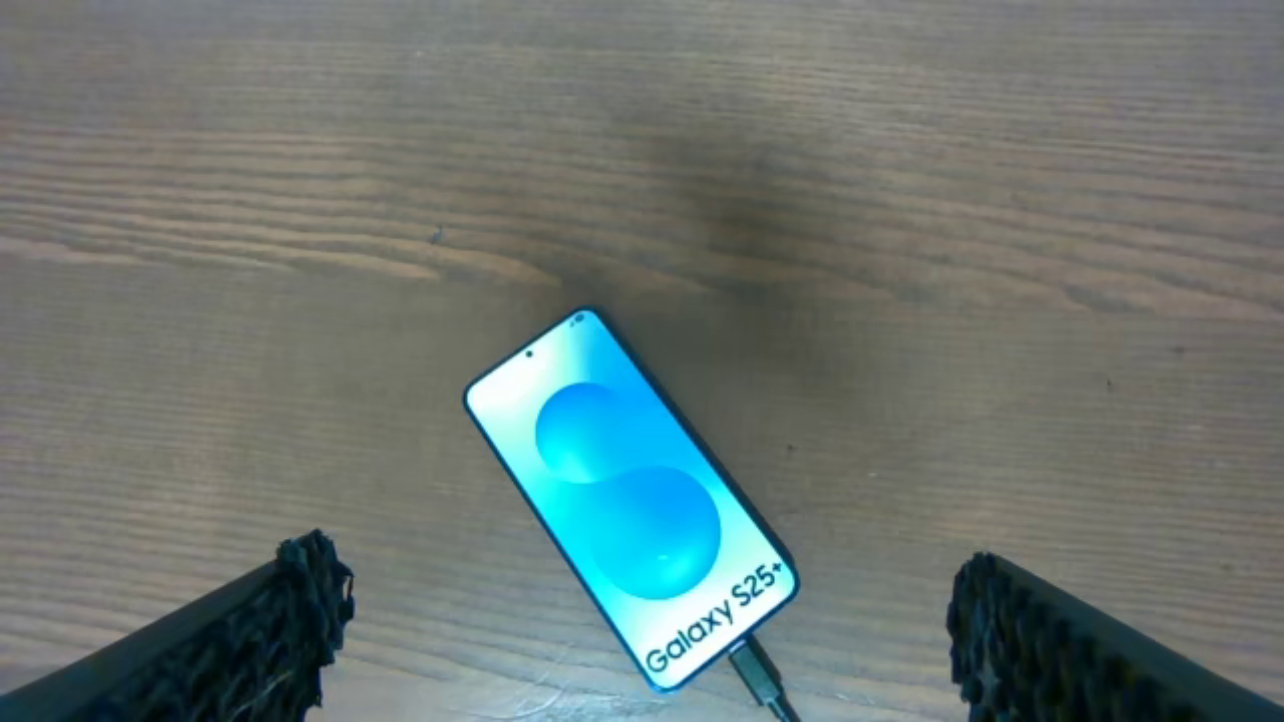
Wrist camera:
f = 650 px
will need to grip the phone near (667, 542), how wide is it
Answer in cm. I'd put it at 7.4 cm.
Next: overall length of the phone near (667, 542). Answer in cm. My estimate is 15.4 cm.
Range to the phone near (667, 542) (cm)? I'd estimate 26.9 cm.
